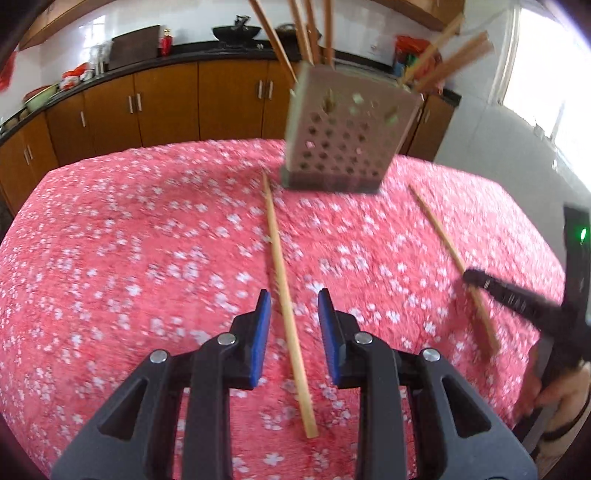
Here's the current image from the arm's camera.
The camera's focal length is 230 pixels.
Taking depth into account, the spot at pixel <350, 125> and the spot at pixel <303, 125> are 0.05 m apart.
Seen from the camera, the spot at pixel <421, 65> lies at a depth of 0.14 m.
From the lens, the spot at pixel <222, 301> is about 0.16 m away.
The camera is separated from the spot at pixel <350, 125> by 0.20 m.
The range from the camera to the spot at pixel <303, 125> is 0.20 m.
